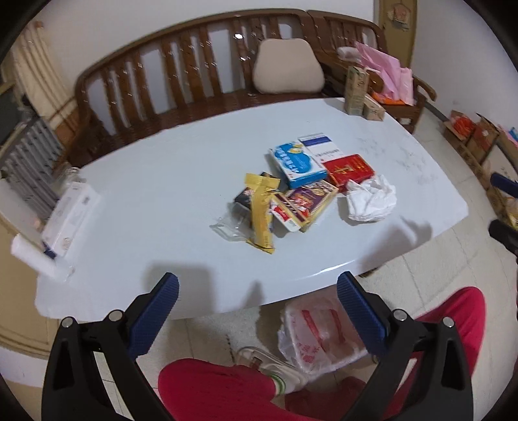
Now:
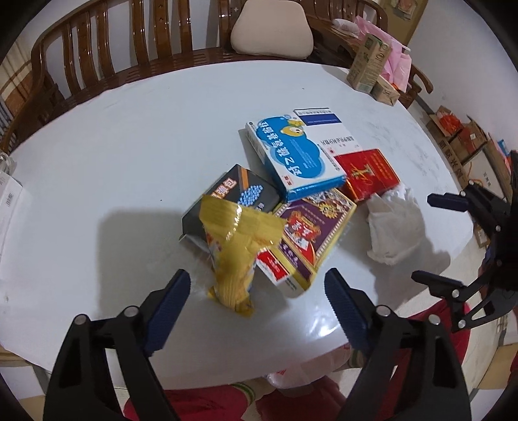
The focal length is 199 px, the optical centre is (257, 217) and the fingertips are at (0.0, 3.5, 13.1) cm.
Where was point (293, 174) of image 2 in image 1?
[294, 172]
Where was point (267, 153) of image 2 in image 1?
[280, 164]
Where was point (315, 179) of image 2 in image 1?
[306, 173]
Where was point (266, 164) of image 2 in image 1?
[281, 171]
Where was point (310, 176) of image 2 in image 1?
[303, 172]
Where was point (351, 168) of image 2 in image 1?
[335, 167]
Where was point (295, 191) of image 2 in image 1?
[294, 180]
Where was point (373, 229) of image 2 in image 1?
[350, 200]
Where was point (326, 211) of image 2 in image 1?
[317, 192]
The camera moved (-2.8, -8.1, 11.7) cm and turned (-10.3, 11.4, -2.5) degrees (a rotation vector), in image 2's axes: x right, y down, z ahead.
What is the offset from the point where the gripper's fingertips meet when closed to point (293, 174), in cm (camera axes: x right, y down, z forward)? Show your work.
Match in image 1: (294, 172)
Lens distortion: small
Corrected for the turn = (294, 172) rotated by (10.3, -11.4, 2.5) degrees = (258, 134)
Shift in y = 134 - 174 = -40 px
Pixels from centre = 134 - 217 = -83 px
Depth = (focal length × move down - pixels from centre × move ahead) / shift = (199 × (-8.1) - (-83) × 11.7) / (-40) = (-1611.9 - (-971.1)) / (-40) = -640.8 / (-40) = 16.0 cm
Right of the camera ≈ 3.0 cm
Down from the camera ≈ -3.6 cm
From the fingertips = (right, down, depth) - fingertips = (3.0, -3.6, 16.0) - (0.0, 3.5, 13.1) = (3.0, -7.1, 2.9) cm
Between the fingers? no
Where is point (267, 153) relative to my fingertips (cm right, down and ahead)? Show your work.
Match in image 1: (280, 164)
Lens distortion: small
Corrected for the turn = (280, 164) rotated by (10.3, -11.4, 2.5) degrees = (244, 124)
Shift in y = 124 - 153 = -29 px
Pixels from centre = 124 - 217 = -93 px
Depth = (focal length × move down - pixels from centre × move ahead) / shift = (199 × (-8.1) - (-93) × 11.7) / (-29) = (-1611.9 - (-1088.1)) / (-29) = -523.8 / (-29) = 18.1 cm
Right of the camera ≈ 1.0 cm
Down from the camera ≈ -6.1 cm
From the fingertips = (right, down, depth) - fingertips = (1.0, -6.1, 18.1) - (0.0, 3.5, 13.1) = (1.0, -9.6, 5.0) cm
Between the fingers? no
